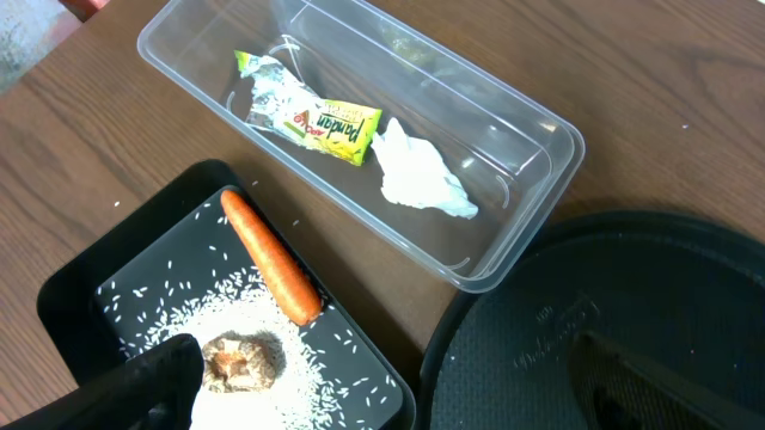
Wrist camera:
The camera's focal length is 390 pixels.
The range from the camera to the orange carrot is 30.6 centimeters.
A gripper closing on the orange carrot needs an opening of about 2.5 centimeters.
